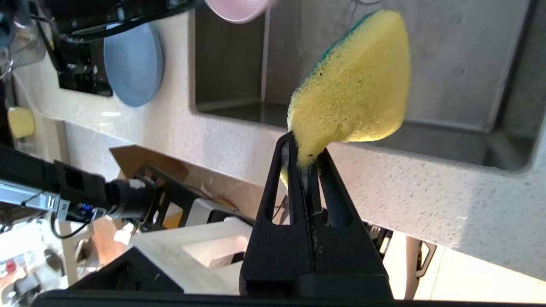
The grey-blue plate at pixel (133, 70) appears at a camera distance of 59.5 cm.
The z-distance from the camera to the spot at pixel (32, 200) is 44.5 cm.
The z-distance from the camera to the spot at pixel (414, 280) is 98.7 cm.
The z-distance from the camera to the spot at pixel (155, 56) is 54.3 cm.
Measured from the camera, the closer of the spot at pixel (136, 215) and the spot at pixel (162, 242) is the spot at pixel (162, 242).
